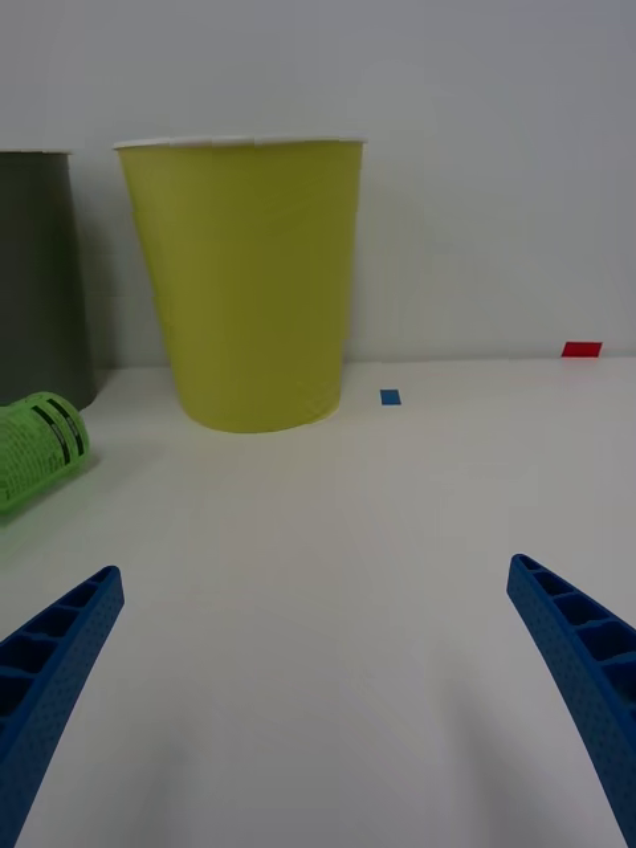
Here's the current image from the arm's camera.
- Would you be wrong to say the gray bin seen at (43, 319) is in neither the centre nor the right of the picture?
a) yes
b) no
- b) no
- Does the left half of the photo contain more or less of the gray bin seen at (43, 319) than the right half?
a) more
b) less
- a) more
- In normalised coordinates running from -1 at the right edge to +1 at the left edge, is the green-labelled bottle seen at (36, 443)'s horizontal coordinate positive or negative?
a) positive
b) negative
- a) positive
